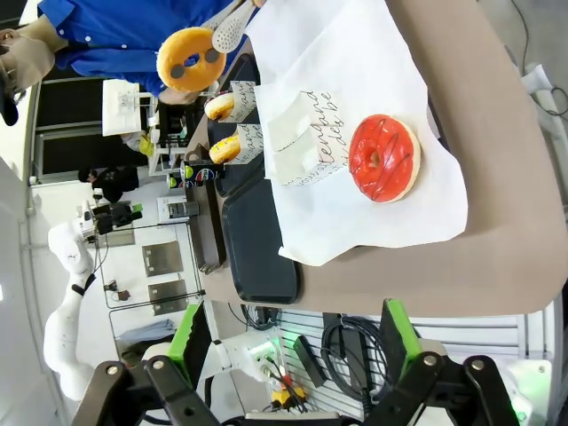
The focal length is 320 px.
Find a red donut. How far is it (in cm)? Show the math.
Location: (383, 157)
Opposite edges: (384, 114), (384, 202)
Apparent size = 202 - 114 = 88 px
True size ≈ 9.3 cm
Depth = focal length * true size / apparent size = 320 * 9.3 / 88 = 33.8 cm
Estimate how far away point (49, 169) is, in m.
3.733
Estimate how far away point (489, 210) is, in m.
0.259
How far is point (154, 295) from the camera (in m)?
4.030
